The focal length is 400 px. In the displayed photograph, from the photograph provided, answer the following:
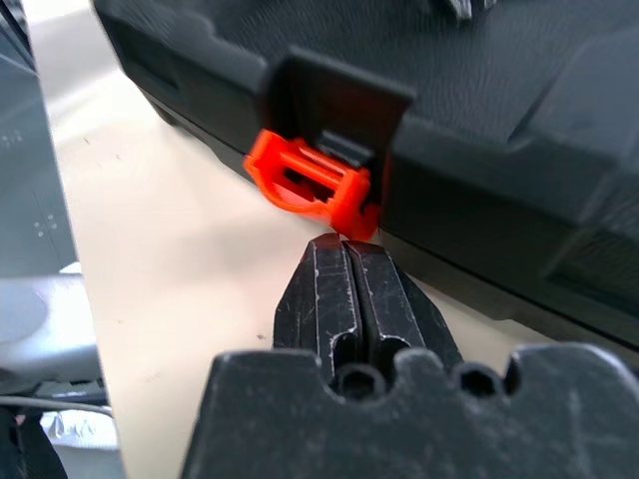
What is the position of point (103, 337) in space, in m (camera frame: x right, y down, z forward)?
(-0.067, 0.033, 0.125)

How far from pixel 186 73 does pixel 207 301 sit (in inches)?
2.66

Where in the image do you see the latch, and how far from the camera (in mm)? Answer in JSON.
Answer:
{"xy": [349, 202], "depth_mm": 86}

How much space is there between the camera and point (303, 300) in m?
0.07

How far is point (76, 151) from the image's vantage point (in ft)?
0.58

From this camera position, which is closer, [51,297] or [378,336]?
[378,336]

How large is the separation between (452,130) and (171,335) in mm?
100

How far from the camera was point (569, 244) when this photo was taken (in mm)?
68

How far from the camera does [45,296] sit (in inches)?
11.72

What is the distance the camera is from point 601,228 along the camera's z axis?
0.06 metres

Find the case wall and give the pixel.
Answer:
[459, 215]

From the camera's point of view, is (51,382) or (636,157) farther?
(51,382)

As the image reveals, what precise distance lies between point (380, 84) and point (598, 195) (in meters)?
0.04

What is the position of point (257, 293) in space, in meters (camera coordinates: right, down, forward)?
(-0.018, 0.018, 0.123)

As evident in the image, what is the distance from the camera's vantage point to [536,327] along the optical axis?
9.0 centimetres

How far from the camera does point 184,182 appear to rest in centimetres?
15.5

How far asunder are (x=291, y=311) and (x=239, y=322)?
0.190 feet

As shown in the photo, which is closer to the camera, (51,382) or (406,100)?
(406,100)

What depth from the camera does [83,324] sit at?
30.4 cm
